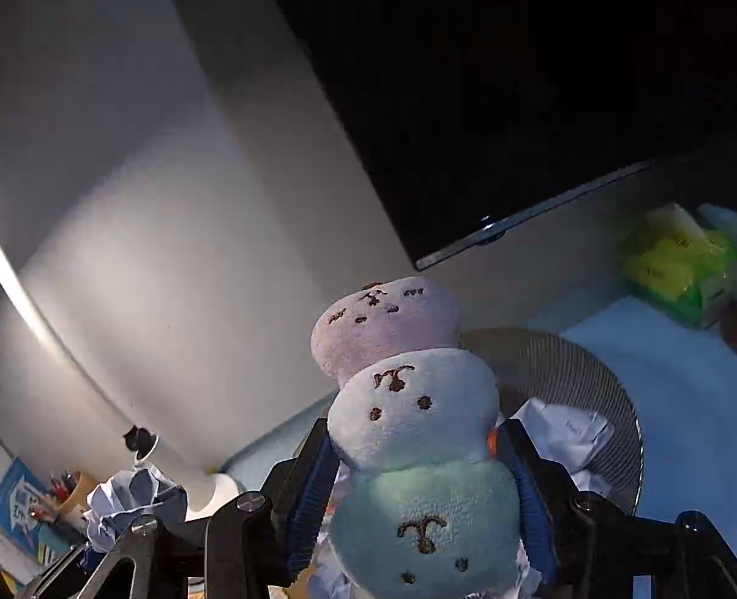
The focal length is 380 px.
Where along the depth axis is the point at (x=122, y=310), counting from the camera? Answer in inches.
roughly 14.4 inches
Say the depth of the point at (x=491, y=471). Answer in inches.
roughly 3.6 inches
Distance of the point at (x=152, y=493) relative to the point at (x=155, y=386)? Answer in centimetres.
roughly 28.0 centimetres
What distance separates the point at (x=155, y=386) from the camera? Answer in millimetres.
roughly 405 millimetres
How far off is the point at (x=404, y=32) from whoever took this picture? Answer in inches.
roughly 7.8 inches
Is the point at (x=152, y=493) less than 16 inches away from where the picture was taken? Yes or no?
yes
